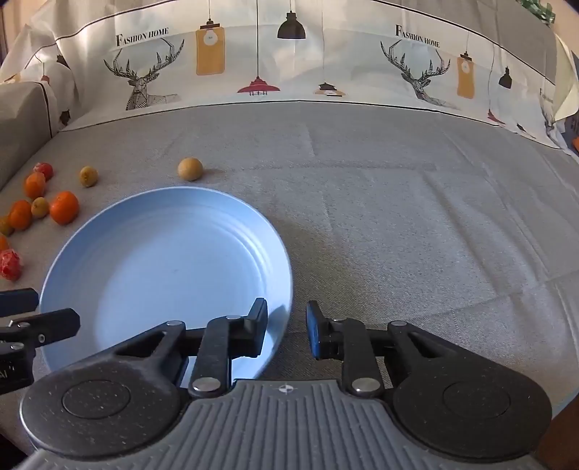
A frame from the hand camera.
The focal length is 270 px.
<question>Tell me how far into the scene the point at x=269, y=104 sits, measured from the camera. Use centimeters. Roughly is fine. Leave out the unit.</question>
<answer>42</answer>
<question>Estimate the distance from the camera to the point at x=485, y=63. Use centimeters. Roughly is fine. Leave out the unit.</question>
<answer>45</answer>
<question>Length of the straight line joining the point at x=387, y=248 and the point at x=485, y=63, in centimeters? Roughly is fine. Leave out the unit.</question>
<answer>69</answer>
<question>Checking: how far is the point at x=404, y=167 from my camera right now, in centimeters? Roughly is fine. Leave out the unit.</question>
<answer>31</answer>
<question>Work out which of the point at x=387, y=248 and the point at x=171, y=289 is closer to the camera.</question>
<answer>point at x=171, y=289</answer>
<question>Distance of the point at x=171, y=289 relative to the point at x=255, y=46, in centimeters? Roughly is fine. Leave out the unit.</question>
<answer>50</answer>
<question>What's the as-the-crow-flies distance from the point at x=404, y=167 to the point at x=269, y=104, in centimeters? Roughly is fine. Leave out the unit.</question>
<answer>25</answer>
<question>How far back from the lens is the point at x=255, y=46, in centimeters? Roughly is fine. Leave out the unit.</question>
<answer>45</answer>
